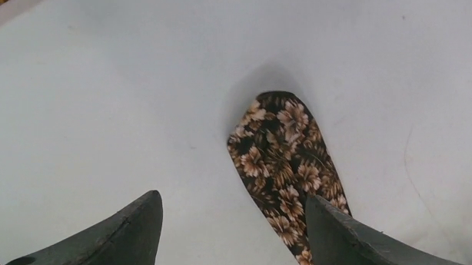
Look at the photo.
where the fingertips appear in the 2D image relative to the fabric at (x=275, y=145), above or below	below
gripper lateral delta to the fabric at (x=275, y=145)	right by 3.3 cm
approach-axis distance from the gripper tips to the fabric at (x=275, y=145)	9.0 cm
